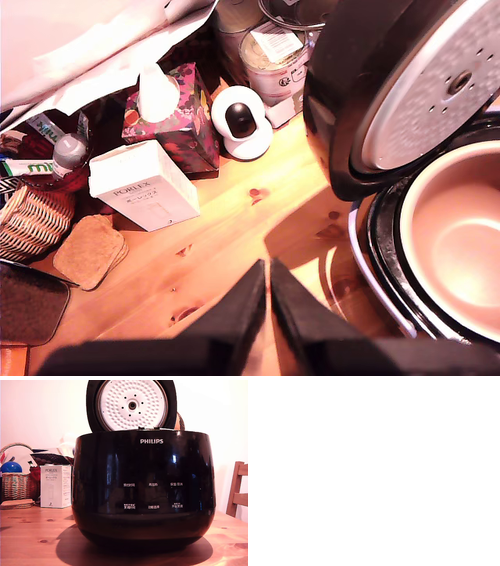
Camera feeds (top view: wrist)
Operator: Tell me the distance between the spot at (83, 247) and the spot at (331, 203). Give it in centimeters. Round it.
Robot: About 39 centimeters
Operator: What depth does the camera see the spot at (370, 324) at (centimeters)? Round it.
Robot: About 45 centimeters
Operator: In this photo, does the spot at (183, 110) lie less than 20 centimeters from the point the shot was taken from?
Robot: No
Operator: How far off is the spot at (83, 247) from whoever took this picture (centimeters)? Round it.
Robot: About 56 centimeters
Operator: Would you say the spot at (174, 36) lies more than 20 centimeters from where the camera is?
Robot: Yes
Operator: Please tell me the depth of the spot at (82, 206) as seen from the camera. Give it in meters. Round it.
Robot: About 0.62 meters
